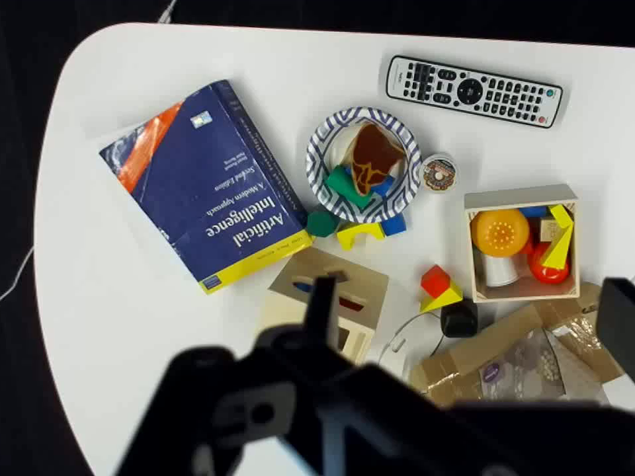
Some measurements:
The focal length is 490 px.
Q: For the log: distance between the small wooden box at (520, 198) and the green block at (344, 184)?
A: 22.2 centimeters
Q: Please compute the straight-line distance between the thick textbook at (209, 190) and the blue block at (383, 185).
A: 23.1 centimeters
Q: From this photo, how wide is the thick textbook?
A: 19.2 centimeters
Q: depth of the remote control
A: 57.9 centimeters
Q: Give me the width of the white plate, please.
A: 15.1 centimeters
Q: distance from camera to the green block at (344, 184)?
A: 63.2 centimeters
